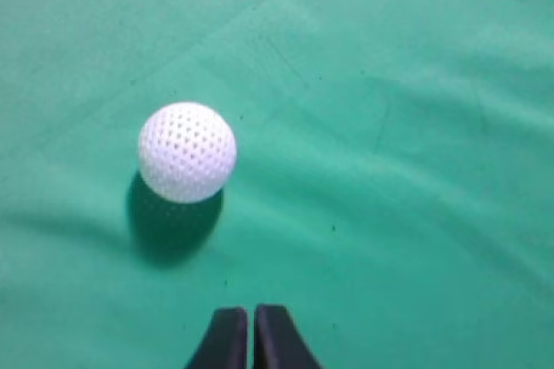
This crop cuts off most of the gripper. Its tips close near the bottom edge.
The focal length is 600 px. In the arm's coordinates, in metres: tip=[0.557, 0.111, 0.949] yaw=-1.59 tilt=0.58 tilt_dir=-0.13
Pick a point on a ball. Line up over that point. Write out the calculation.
Ball: at (186, 140)
Where the gripper would land: (227, 337)
Error right in the image ~ -0.018 m
Error up in the image ~ 0.073 m
Image right, in the arm's axes = (cos(yaw), sin(yaw)) = (cos(-1.59), sin(-1.59)) = (-0.019, -1.000)
Image up, in the arm's axes = (-sin(yaw), cos(yaw)) = (1.000, -0.019)
Move = error right * image right + error up * image up = -0.018 * (-0.019, -1.000) + 0.073 * (1.000, -0.019) = (0.073, 0.017) m
Goal = tip + move = (0.557, 0.111) + (0.073, 0.017) = (0.630, 0.128) m
Length of the move = sqrt(0.073**2 + 0.017**2) = 0.075 m
Lined up before moving (within 0.02 m)? 0.075 >= 0.02, so no
